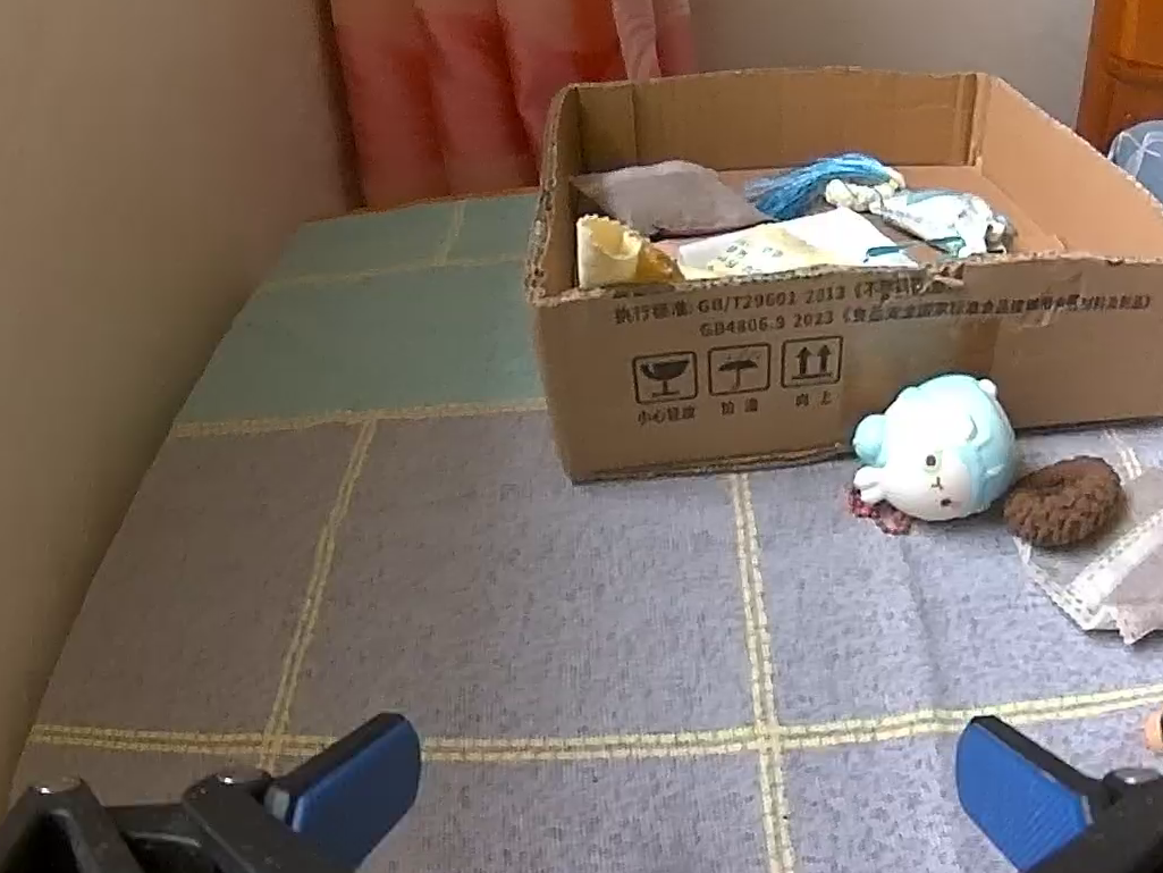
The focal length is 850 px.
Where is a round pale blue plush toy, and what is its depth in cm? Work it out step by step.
Location: (940, 450)
Edge pixels: (854, 447), (1013, 447)
Size in the image = 1013 - 854 = 159 px
Physical size: about 5.1 cm
Depth = focal length * physical size / size in the image = 850 * 5.1 / 159 = 27.3 cm
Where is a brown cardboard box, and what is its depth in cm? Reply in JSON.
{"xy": [1085, 326], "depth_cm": 27.0}
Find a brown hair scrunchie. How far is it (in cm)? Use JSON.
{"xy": [1060, 505], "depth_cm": 24.5}
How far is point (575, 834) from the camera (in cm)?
20.9
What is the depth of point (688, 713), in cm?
23.4
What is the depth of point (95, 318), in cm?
30.1
